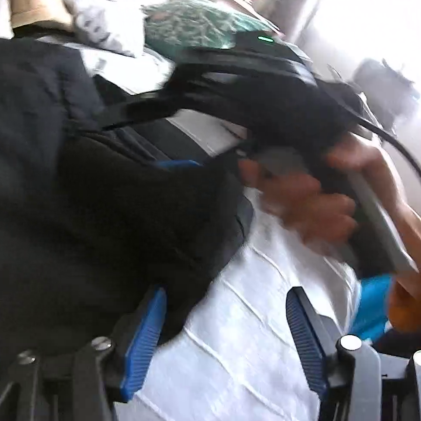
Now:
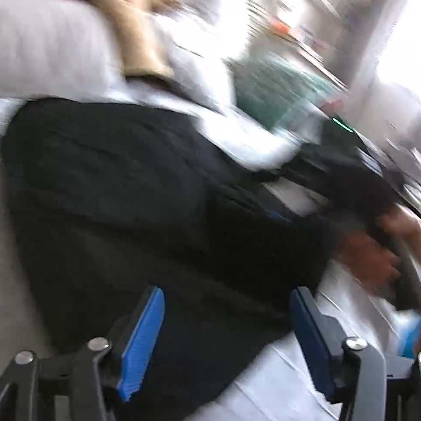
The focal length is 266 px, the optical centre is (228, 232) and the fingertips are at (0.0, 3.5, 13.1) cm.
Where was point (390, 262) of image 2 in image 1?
[346, 211]
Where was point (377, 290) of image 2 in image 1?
[331, 250]
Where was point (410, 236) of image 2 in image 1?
[371, 173]
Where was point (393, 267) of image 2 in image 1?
[350, 217]
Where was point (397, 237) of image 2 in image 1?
[354, 177]
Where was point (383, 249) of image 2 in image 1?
[335, 194]
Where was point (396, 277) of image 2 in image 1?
[356, 230]
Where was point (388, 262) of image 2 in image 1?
[343, 211]
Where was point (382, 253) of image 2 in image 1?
[334, 199]
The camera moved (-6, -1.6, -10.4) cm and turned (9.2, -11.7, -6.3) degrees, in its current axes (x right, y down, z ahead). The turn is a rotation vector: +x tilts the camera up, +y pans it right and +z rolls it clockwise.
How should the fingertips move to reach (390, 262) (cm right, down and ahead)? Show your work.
In image 1: (346, 211)
Lens distortion: too large to triangulate
Depth by eye ≈ 22.3 cm
Right of the camera ≈ 15.8 cm
Down from the camera ≈ 2.9 cm
Offset = (right, down, depth) - fingertips = (15.8, 2.9, 22.3) - (0.0, 3.5, 13.1) = (15.8, -0.6, 9.2) cm
Between the fingers? no
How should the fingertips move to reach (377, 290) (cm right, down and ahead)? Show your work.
In image 1: (331, 250)
Lens distortion: too large to triangulate
Depth by eye ≈ 23.9 cm
Right of the camera ≈ 15.5 cm
Down from the camera ≈ 6.0 cm
Offset = (right, down, depth) - fingertips = (15.5, 6.0, 23.9) - (0.0, 3.5, 13.1) = (15.5, 2.5, 10.8) cm
Between the fingers? no
